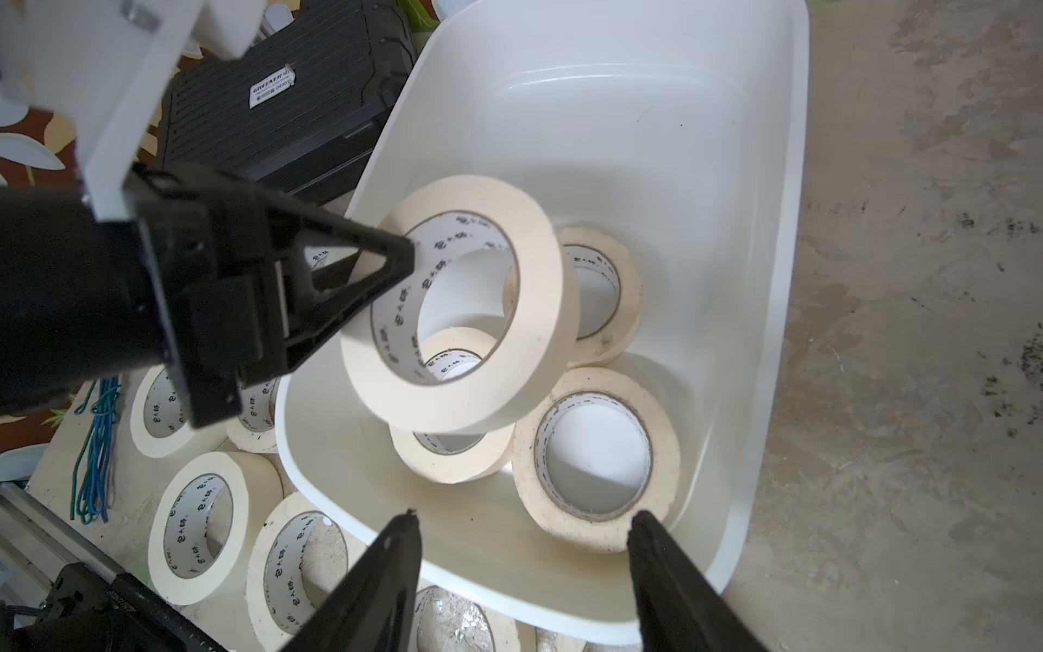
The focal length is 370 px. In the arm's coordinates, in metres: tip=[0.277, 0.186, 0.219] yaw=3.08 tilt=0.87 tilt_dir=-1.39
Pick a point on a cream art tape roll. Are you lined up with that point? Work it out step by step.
Cream art tape roll: pixel (588, 386)
Going straight down, the gripper lands at: (592, 500)
Error right in the picture ≈ 0.004 m
Error up in the picture ≈ 0.073 m
Picture right, in the arm's axes = (cos(yaw), sin(yaw)) = (cos(3.08), sin(3.08)) = (-0.998, 0.062)
Picture up, in the arm's axes = (-sin(yaw), cos(yaw)) = (-0.062, -0.998)
Move = error right × picture right + error up × picture up = 0.004 × (-0.998, 0.062) + 0.073 × (-0.062, -0.998) = (-0.009, -0.073) m
Goal = tip + move = (0.277, 0.186) + (-0.009, -0.073) = (0.268, 0.113) m
Length of the move = √((-0.009)² + (-0.073)²) = 0.074 m
Lined up (within 0.02 m)? 0.074 ≥ 0.02, so no
